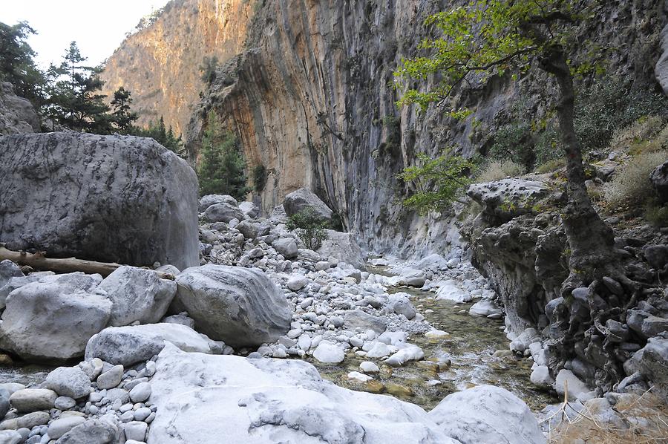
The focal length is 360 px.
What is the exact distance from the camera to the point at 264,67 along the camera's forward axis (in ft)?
120

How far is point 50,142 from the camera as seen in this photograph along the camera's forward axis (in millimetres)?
6301

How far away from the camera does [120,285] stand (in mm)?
4645

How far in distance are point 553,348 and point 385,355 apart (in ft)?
7.01

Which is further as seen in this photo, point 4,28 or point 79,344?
point 4,28

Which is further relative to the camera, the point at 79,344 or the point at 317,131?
the point at 317,131

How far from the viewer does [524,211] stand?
5.89m

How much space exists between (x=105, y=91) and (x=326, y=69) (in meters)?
56.2

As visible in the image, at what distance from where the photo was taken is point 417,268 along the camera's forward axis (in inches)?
542

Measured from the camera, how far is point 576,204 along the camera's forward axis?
4.06 meters

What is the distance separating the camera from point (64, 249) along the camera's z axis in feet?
19.1

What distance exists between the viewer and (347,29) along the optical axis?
28.9 m

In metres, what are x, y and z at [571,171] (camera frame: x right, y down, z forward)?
(2.76, -0.58, 4.20)

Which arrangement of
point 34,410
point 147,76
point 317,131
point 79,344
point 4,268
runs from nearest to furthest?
point 34,410, point 79,344, point 4,268, point 317,131, point 147,76

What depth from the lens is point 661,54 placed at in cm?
809

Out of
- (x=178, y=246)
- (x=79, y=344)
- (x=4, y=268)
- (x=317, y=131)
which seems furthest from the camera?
(x=317, y=131)

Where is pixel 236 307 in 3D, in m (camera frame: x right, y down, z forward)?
(-1.34, 1.18, 4.95)

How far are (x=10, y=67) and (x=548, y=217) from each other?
30492 millimetres

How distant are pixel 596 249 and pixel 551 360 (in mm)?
1472

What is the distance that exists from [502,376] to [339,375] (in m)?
2.10

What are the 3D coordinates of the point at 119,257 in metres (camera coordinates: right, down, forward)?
(-3.70, 0.61, 6.21)

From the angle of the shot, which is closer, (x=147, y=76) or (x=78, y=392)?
(x=78, y=392)

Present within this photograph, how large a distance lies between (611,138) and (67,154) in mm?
11171
